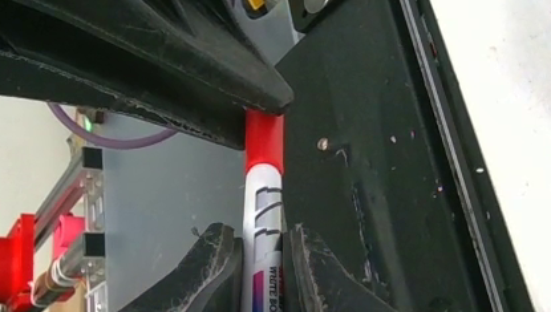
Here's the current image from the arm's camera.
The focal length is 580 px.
### How far away does the surface at (486, 299) sit from the point where this was shot, in millimetres? Roughly is fine.
272 mm

### How much distance separates the camera from the surface at (255, 51), in millimetres? Roughly is fine.
176 mm

### From this vantage point, how far off is the surface at (5, 130), in millimetres? Roughly is fine.
2368 mm

### Pick the farther one: the surface at (276, 292) or the surface at (272, 209).
The surface at (272, 209)

### how far the surface at (255, 51) from the surface at (272, 209)
(in millimetres) Roughly is fine.
54 mm

### So how far away from us is the surface at (51, 7) in this picture, in millimetres? Roughly is fine.
137 mm

### Are the camera and the surface at (165, 183) separated by more than 900 mm?
No

